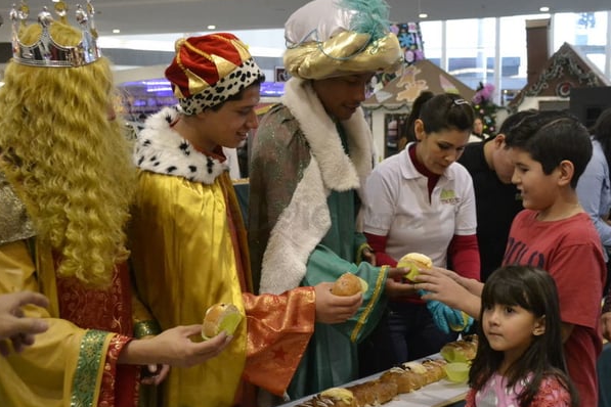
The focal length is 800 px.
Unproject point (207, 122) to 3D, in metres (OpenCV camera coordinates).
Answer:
(-0.25, -0.21, 2.03)

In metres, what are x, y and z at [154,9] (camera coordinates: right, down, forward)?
(-2.10, -2.69, 11.14)

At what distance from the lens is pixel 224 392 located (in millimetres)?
2003

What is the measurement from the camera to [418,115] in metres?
3.54

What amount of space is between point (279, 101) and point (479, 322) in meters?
0.88

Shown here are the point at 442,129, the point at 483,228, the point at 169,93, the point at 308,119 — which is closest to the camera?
the point at 308,119

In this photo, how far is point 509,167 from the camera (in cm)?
321

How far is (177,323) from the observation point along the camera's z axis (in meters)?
1.99

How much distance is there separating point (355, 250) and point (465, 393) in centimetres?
59

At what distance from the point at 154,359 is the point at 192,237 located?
35 cm

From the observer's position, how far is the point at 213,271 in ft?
6.39

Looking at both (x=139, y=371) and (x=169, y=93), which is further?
(x=169, y=93)

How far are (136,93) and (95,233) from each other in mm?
12012

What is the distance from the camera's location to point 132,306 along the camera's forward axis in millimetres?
2047

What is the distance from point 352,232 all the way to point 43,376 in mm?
1096

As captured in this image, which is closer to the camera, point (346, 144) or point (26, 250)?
point (26, 250)

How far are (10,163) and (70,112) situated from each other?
17 centimetres

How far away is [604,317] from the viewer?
2.50 m

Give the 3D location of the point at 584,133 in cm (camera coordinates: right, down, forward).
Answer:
(75, -19, 213)

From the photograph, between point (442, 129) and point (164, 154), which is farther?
point (442, 129)

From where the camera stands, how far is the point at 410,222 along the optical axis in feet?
9.25

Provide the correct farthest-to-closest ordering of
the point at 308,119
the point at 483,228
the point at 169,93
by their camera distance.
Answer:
the point at 169,93, the point at 483,228, the point at 308,119

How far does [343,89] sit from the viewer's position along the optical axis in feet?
7.68
